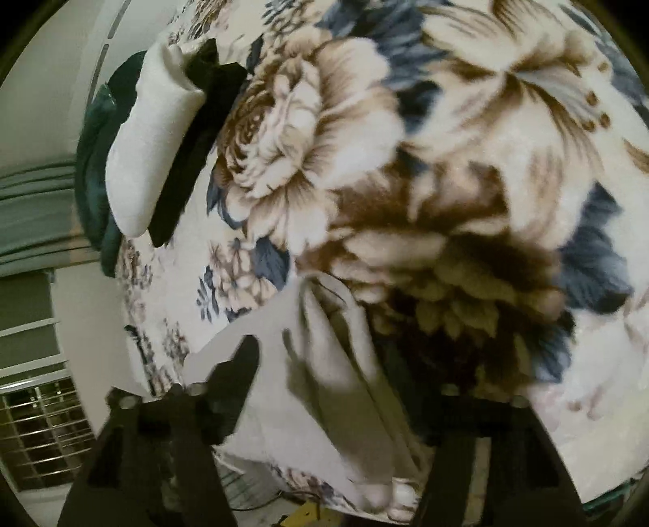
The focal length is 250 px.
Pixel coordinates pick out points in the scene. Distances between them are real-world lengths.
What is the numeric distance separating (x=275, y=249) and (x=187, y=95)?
20.1 centimetres

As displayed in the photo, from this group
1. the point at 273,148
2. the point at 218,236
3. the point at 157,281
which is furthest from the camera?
the point at 157,281

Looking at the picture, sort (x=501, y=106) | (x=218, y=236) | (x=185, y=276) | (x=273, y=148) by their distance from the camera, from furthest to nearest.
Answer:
(x=185, y=276)
(x=218, y=236)
(x=273, y=148)
(x=501, y=106)

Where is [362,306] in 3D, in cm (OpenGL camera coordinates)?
(2.8, -2.0, -16.1)

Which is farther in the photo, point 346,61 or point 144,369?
point 144,369

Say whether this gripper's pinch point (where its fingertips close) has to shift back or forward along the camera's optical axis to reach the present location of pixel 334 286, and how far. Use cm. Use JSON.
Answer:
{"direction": "forward", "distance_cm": 4.2}

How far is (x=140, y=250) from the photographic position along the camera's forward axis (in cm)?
58.3

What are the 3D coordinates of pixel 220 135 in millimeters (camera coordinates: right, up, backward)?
(-119, 167, -246)

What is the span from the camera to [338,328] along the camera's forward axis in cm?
17.1

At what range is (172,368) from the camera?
52.3 centimetres

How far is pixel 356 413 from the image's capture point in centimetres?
15.0

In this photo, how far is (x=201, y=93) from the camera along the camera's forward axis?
195 millimetres

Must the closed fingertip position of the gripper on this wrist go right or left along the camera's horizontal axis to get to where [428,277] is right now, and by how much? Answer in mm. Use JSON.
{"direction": "right", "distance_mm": 59}

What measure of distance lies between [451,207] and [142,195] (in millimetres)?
374

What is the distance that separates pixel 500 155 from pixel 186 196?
371 mm

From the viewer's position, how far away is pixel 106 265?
100.9cm

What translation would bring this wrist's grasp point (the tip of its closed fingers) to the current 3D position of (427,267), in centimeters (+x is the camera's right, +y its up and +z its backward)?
(5.8, 4.1, 0.0)

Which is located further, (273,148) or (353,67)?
(273,148)

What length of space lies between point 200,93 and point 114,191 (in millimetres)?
228

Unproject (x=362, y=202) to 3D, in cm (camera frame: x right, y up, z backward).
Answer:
(2.6, 4.5, -14.8)

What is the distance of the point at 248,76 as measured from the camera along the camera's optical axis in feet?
0.66

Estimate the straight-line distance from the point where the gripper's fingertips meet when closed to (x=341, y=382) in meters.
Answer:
0.05

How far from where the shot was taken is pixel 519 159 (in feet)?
0.28

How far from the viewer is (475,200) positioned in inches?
4.16

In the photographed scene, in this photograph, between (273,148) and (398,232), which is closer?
(398,232)

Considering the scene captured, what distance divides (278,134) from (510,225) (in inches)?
7.09

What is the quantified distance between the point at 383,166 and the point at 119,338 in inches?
61.08
